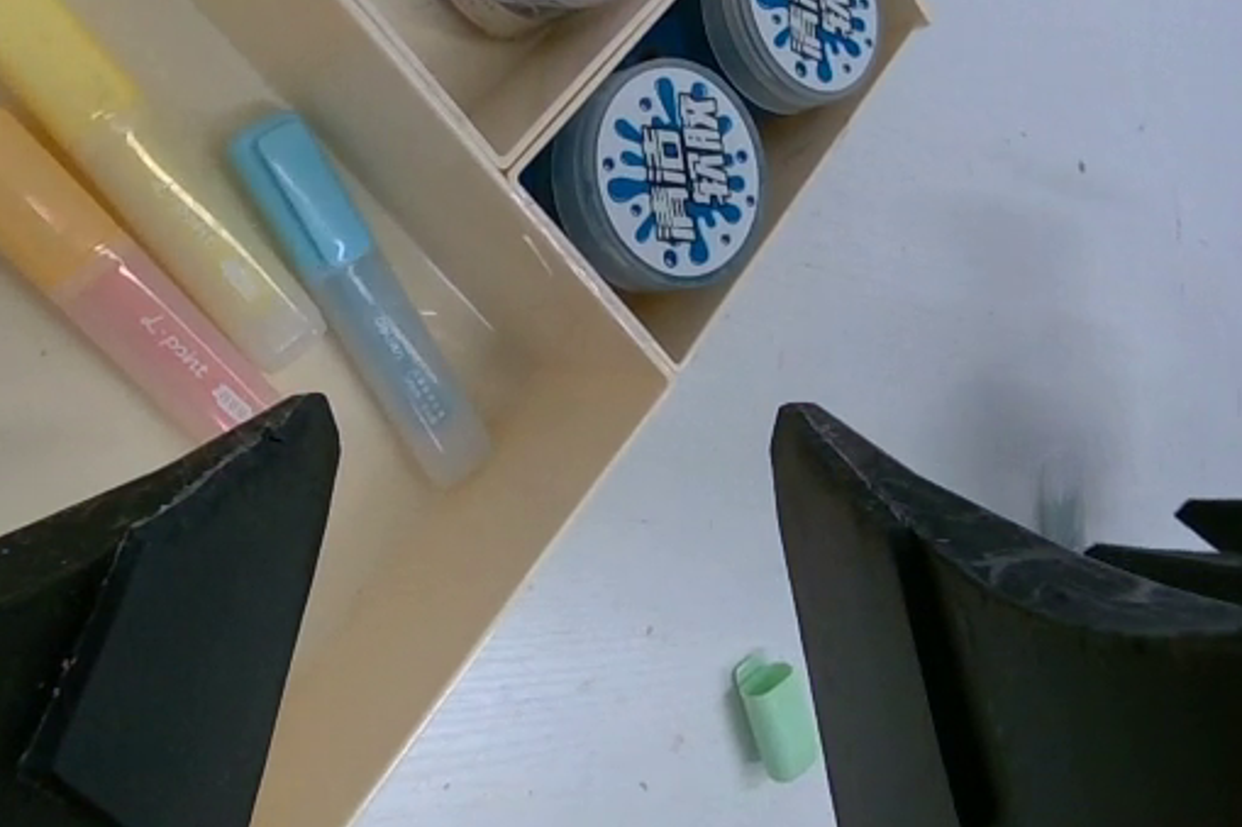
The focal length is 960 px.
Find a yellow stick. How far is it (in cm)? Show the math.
Location: (118, 147)
Endpoints: (104, 193), (168, 137)
Size in pixels = √((168 - 104)² + (193 - 137)²) = 85 px
Actual size ≈ 2.1 cm
Distance = focal length × actual size / size in pixels = 960 × 2.1 / 85 = 23.7 cm
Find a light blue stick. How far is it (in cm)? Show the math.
Location: (347, 293)
Endpoints: (256, 120), (461, 478)
Size in pixels = √((461 - 256)² + (478 - 120)²) = 413 px
Actual size ≈ 11.7 cm
Distance = focal length × actual size / size in pixels = 960 × 11.7 / 413 = 27.2 cm
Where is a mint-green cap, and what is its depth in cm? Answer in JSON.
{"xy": [774, 716], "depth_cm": 35.7}
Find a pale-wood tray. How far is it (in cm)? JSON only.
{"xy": [628, 359], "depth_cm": 26.5}
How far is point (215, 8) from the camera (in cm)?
25.5
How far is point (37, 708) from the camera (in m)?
0.073
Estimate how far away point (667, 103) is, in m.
0.263
